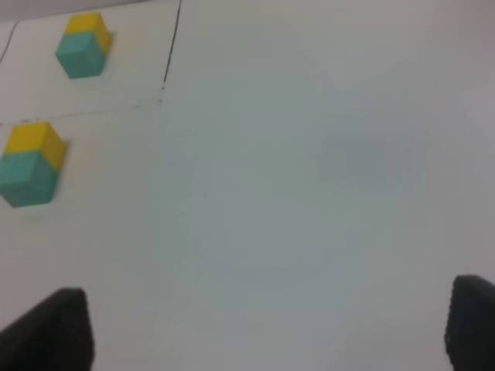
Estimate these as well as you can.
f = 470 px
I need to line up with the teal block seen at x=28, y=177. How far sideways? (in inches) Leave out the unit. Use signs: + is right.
-8.1
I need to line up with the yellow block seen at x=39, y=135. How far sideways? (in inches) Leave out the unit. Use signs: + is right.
-8.2
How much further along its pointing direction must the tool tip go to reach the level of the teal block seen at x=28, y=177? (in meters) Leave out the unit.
0.334
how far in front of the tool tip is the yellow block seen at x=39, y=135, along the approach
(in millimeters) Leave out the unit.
382
